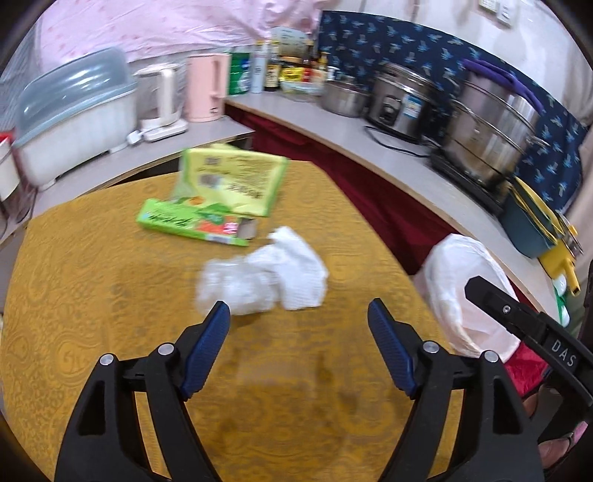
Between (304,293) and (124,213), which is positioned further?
(124,213)

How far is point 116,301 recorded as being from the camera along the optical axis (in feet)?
0.65

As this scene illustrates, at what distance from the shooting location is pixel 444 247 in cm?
31.4

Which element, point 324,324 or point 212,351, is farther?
point 324,324

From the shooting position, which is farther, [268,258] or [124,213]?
[124,213]

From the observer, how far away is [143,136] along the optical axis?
0.50 meters

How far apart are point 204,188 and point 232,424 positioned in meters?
0.31

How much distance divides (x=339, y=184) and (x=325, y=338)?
0.54m

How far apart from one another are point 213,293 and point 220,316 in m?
0.08

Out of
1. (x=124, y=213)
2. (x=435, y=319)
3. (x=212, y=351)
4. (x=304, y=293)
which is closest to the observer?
(x=212, y=351)

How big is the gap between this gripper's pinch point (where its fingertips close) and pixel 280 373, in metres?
0.11

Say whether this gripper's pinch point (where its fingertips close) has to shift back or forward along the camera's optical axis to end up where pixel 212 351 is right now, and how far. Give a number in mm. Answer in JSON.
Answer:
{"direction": "back", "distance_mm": 43}

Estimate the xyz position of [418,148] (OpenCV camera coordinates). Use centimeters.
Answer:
(42.8, -32.4, 67.8)

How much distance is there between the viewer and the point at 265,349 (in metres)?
0.21

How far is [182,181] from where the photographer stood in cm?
28.5

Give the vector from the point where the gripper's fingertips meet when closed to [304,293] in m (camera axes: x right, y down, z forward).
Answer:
(0.008, 0.021, 0.107)

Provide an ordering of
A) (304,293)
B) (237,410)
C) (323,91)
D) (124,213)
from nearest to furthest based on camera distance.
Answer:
(237,410) → (304,293) → (124,213) → (323,91)

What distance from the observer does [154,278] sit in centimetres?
23.2

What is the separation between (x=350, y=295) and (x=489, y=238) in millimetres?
401

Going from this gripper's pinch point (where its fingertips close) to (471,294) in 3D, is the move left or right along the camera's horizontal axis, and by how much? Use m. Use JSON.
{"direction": "right", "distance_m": 0.121}

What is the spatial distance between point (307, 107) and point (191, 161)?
63.8cm

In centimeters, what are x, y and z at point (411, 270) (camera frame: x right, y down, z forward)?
(35.0, 9.2, 63.5)

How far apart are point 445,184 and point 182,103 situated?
872mm

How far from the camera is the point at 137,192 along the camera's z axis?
324 millimetres

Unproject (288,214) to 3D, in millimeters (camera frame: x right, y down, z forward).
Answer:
(-13, -40, 350)

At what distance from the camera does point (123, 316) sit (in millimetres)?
191

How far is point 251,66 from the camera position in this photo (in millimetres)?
705
